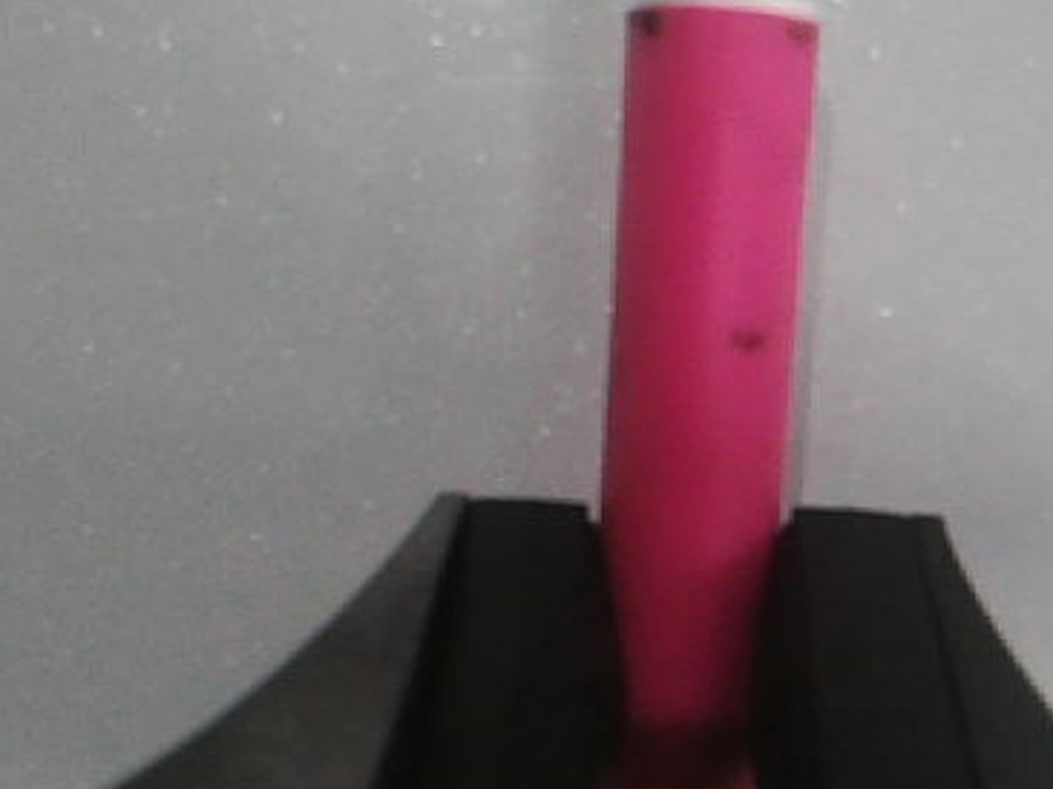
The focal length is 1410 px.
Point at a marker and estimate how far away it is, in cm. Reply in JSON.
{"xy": [723, 47], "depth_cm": 10.1}
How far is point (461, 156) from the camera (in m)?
0.126
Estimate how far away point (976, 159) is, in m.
0.125
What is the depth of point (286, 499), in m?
0.129
